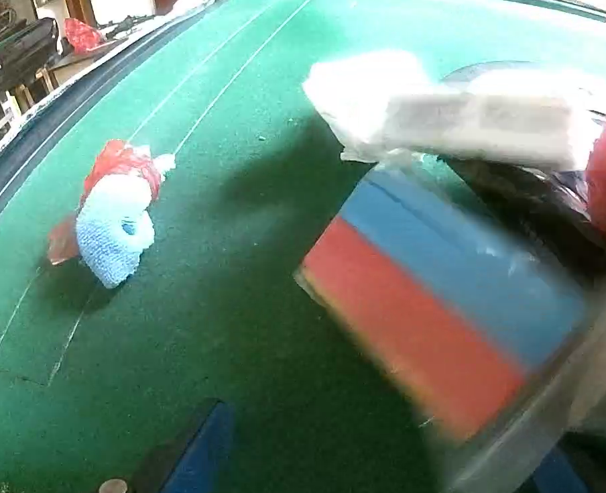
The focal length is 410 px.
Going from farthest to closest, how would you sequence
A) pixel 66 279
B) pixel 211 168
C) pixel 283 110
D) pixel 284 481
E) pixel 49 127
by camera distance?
pixel 49 127, pixel 283 110, pixel 211 168, pixel 66 279, pixel 284 481

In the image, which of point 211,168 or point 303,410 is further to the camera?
point 211,168

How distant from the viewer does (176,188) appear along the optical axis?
0.211 meters

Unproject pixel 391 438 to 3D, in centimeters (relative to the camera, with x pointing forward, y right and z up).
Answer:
(11.1, 2.5, -5.6)

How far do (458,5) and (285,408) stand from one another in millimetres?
520

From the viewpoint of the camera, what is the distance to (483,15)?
40.5 cm

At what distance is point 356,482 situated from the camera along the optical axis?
0.103m

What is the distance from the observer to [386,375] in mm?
125

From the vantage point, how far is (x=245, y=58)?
0.337 meters

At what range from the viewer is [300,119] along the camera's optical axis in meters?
0.245

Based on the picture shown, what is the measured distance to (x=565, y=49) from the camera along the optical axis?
0.328m

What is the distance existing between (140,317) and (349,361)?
84 millimetres

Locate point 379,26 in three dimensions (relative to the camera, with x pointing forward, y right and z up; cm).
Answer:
(37.1, 6.7, 22.3)

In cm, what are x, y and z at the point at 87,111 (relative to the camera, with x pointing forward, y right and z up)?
(31.8, -19.4, 12.1)

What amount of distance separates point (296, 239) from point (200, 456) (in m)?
0.101

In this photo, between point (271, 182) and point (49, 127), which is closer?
point (271, 182)

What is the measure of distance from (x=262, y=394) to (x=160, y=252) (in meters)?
0.085

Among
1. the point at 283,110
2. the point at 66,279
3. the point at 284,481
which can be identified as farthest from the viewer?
the point at 283,110

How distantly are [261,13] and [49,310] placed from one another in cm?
43.1

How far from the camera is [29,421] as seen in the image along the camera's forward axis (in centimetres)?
12.6

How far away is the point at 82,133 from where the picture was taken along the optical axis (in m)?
0.286

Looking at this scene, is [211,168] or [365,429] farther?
[211,168]

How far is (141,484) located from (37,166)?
0.926ft
